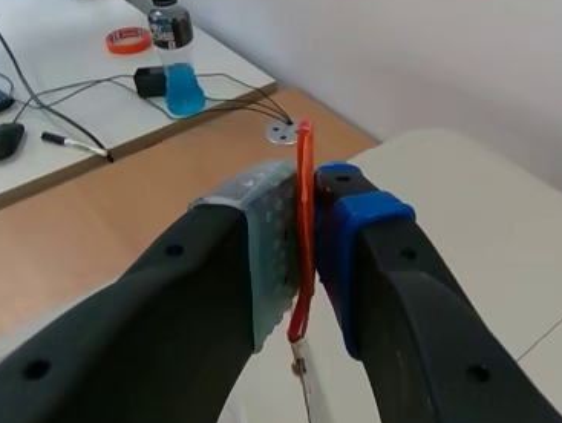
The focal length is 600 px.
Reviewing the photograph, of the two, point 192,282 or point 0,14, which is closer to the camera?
point 192,282

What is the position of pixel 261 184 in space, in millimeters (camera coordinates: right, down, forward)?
(-3, -5, 113)

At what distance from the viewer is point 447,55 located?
80.7cm

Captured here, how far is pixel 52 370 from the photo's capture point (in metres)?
0.069

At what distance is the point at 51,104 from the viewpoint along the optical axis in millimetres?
1156

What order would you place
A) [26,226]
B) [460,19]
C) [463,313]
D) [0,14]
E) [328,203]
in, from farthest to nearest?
[0,14], [26,226], [460,19], [328,203], [463,313]

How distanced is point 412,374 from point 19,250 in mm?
911

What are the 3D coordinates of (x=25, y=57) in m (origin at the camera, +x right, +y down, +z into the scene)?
(-0.526, -0.322, 1.303)

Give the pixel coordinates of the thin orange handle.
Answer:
(305, 190)

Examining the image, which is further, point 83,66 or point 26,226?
point 83,66

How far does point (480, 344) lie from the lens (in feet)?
0.227

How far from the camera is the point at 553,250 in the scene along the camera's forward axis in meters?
0.531

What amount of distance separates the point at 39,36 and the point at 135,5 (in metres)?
0.264

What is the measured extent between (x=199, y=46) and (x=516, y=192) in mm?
881

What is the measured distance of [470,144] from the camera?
0.651 meters

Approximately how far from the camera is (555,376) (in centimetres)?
44.2

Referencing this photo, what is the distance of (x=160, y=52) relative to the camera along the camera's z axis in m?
1.052
